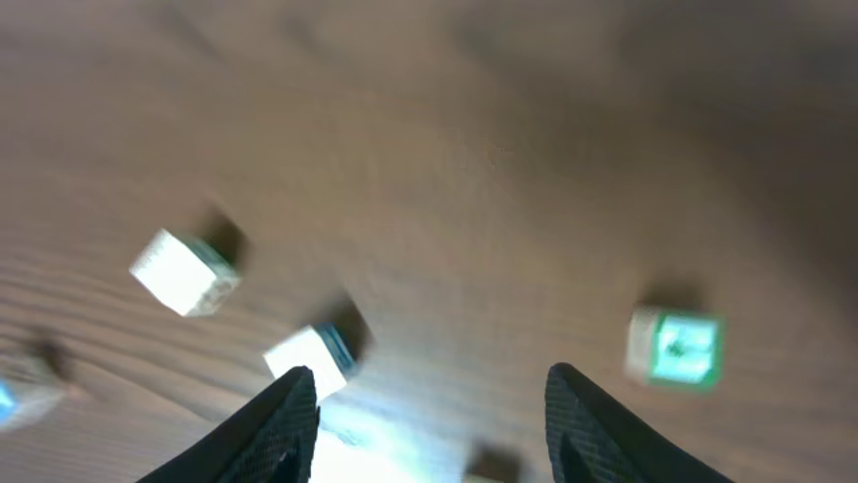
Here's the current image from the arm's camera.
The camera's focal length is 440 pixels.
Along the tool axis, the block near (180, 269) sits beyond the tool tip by 0.129 m.
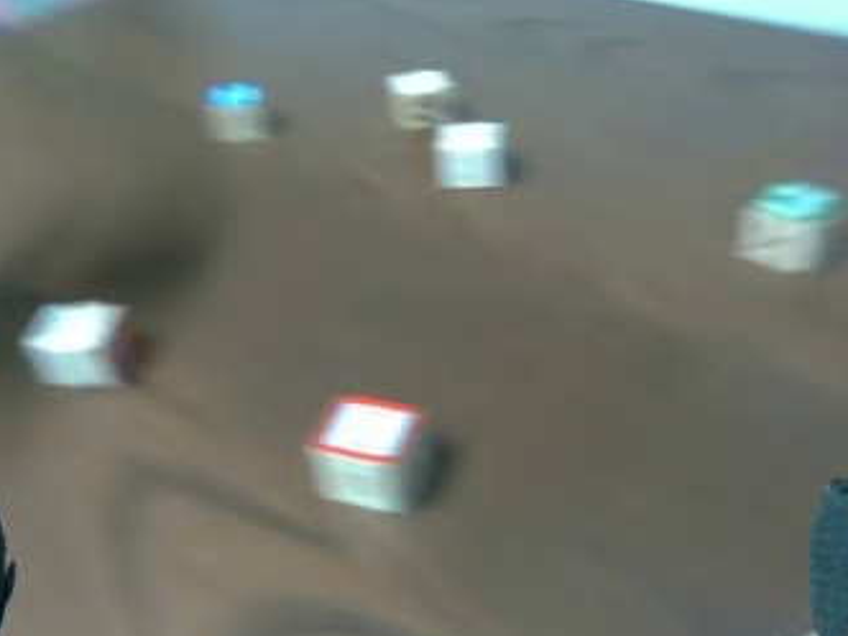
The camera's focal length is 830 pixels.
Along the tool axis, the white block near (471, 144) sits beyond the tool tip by 0.394 m.
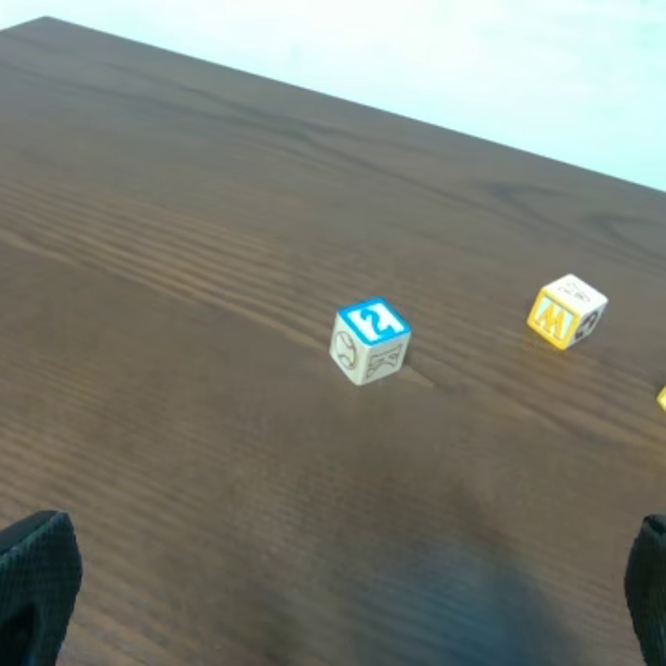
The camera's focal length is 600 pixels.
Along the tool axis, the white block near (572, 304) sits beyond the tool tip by 0.254 m.
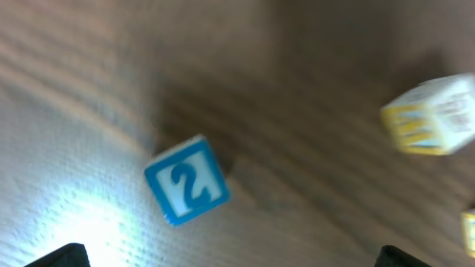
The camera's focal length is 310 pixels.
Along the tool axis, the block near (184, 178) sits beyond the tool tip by 0.045 m.
